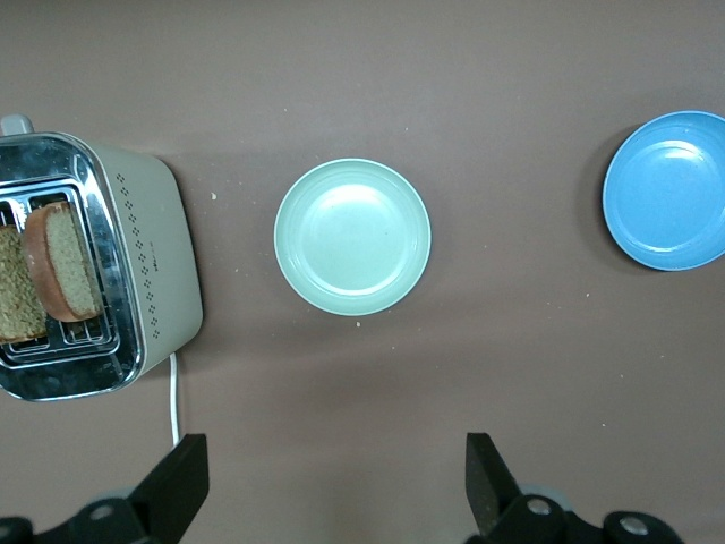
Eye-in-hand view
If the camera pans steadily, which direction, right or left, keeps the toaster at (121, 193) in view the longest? Left.
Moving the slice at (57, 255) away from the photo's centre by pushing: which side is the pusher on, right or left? Right.
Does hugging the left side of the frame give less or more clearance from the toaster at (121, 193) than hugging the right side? Less.
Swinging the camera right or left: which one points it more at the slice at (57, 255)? Left.
